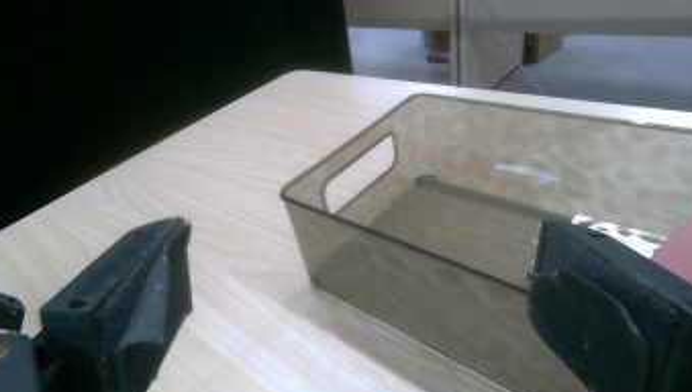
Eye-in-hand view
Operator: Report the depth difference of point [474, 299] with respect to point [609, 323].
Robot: Taking point [609, 323] as the reference, point [474, 299] is farther away by 12.3 centimetres.
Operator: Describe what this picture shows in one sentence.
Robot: A see-through, brownish-grey plastic bin with a handle cutout sits on a light wood table, with the dark fingers of a gripper at the lower left and right and part of a reddish-pink object at the right edge.
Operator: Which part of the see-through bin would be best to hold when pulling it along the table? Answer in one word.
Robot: Handle
